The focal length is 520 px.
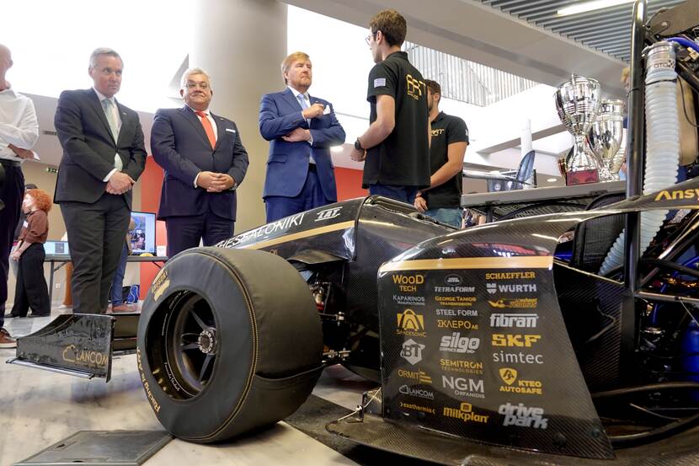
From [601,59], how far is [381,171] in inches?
288

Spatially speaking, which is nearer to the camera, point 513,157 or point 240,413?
point 240,413

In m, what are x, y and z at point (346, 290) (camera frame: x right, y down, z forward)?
(-0.01, 0.21, 1.89)

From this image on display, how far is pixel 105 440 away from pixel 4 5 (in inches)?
351

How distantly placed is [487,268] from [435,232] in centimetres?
70

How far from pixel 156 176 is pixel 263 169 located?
7.12 m

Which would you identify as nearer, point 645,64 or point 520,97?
point 645,64

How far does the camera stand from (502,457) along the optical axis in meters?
1.11

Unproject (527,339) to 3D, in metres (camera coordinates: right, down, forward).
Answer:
(0.39, 0.23, 1.13)

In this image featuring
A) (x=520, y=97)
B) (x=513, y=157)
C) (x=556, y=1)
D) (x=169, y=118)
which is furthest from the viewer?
(x=513, y=157)

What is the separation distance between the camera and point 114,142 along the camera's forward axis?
3109mm

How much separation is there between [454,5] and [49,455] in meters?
6.40

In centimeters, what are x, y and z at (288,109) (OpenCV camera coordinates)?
(-36, -73, 308)

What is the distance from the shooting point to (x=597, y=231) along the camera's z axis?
1366mm

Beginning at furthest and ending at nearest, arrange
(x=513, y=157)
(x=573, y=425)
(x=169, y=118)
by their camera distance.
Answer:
1. (x=513, y=157)
2. (x=169, y=118)
3. (x=573, y=425)

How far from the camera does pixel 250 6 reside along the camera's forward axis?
517 cm

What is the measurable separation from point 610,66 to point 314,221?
27.1 ft

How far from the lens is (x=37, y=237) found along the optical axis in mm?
6117

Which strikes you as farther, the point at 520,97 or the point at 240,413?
the point at 520,97

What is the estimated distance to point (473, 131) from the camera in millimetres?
13016

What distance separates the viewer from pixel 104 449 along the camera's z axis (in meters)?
1.42

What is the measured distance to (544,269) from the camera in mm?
1118

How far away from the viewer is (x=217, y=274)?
149 centimetres
